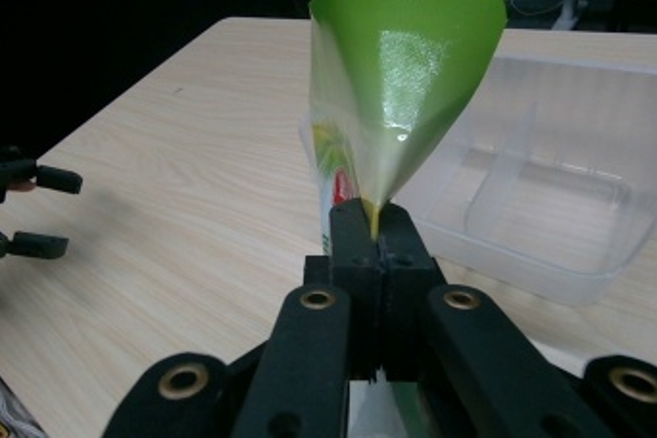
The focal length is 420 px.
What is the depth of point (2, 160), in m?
0.38
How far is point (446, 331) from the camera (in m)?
0.06
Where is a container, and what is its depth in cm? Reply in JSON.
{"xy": [536, 194], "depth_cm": 33.6}
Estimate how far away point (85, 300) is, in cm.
38.5
